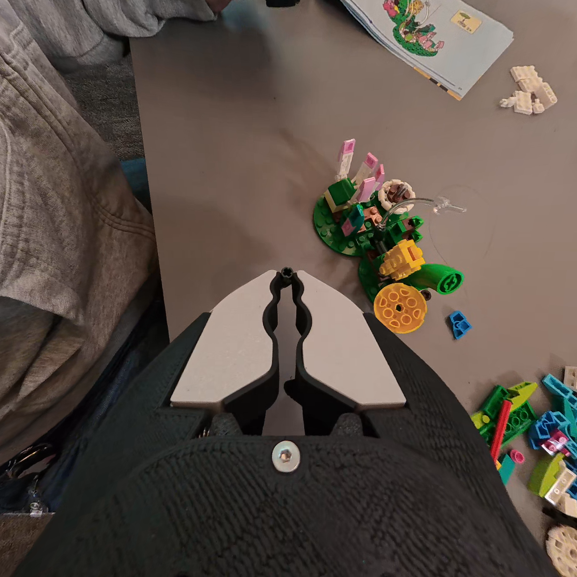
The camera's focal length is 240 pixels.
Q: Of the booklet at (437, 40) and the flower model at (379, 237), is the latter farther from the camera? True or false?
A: false
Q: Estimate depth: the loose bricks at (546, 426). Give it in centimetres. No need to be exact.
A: roughly 17 centimetres
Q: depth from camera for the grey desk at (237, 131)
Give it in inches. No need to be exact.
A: roughly 8 inches
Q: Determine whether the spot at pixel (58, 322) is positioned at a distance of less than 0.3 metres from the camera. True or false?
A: true
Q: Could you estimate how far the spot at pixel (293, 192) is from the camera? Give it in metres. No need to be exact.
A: roughly 0.20 metres
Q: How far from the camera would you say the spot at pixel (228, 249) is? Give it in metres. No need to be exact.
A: roughly 0.18 metres
